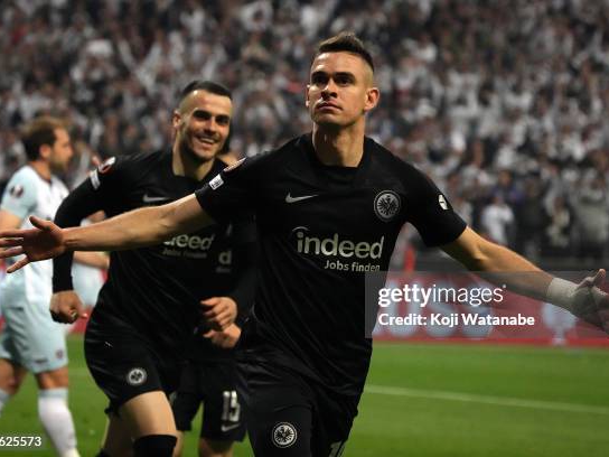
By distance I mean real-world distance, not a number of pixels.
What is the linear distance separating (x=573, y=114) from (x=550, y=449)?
29262mm

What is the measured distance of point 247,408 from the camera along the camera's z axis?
10281 mm

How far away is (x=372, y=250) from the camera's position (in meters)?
10.4

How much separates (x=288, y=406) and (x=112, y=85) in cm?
3665

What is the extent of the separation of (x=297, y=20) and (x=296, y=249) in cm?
4224

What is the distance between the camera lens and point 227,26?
1989 inches

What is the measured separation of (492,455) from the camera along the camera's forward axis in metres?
19.9

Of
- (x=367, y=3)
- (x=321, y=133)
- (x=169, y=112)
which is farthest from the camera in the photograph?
(x=367, y=3)

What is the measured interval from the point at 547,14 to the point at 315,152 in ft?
146

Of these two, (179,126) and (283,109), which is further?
(283,109)

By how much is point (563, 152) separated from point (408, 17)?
8009 mm

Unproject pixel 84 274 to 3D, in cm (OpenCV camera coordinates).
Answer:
(-212, 45, 2251)

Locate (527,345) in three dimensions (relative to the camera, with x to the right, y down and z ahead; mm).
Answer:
(3832, 2007, 40002)

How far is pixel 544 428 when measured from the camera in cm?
2288

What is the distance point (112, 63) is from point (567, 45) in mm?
11241

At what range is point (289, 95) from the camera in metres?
47.8

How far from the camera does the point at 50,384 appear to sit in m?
16.1

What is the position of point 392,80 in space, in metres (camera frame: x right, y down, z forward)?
(1.88, -3.18, 49.91)

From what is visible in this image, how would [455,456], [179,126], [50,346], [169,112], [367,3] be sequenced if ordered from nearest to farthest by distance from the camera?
[179,126] < [50,346] < [455,456] < [169,112] < [367,3]

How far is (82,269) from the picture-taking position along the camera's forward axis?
2250 cm

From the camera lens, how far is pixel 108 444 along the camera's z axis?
1336 cm

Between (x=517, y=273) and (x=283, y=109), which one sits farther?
(x=283, y=109)

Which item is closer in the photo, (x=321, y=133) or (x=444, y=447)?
(x=321, y=133)
